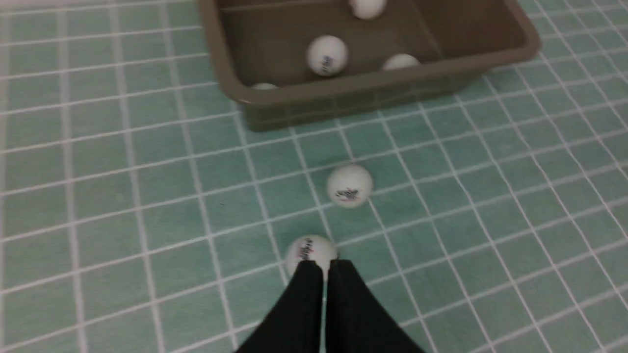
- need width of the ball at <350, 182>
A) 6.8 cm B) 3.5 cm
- B
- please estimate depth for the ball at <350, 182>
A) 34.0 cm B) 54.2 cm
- A
